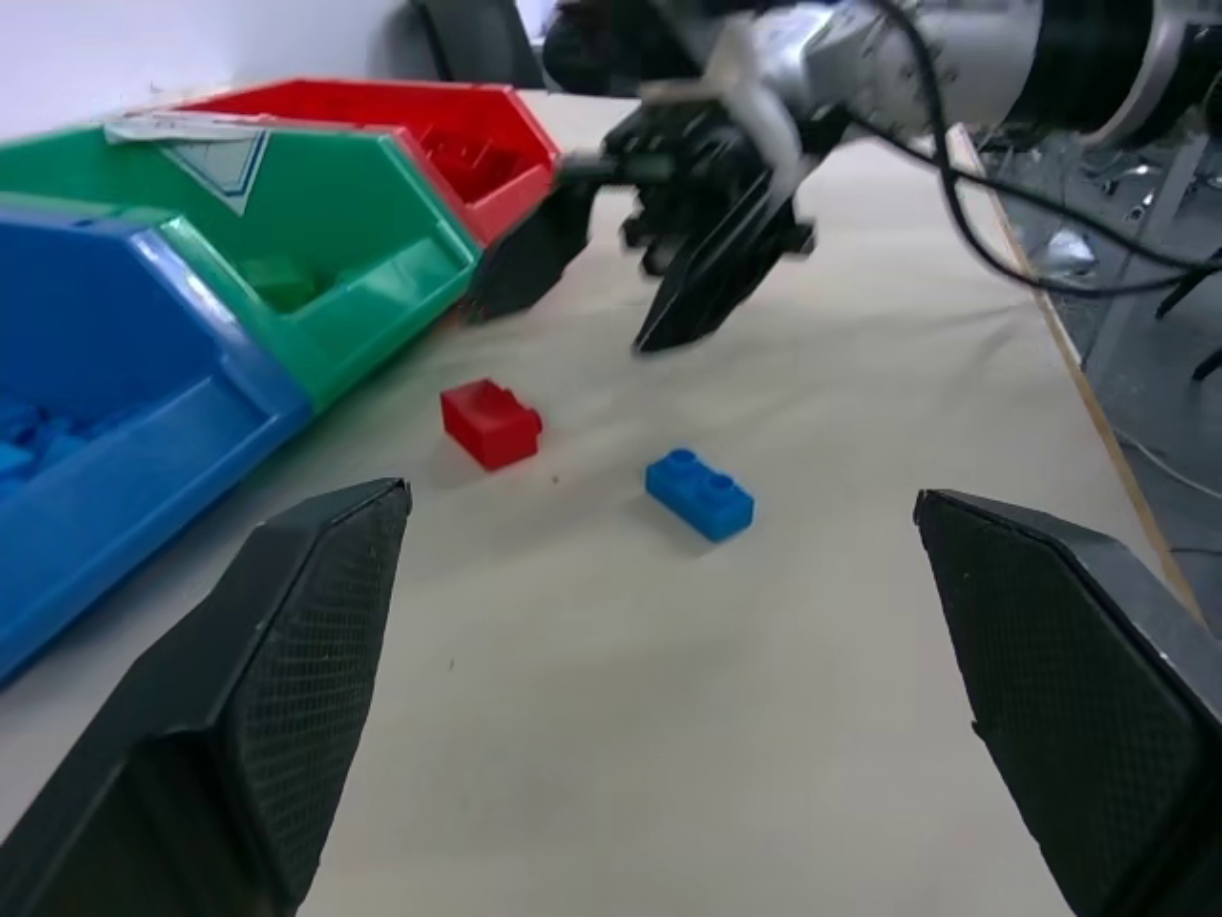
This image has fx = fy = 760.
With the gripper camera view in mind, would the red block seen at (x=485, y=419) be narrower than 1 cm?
No
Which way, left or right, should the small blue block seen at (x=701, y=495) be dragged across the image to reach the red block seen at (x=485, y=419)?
left
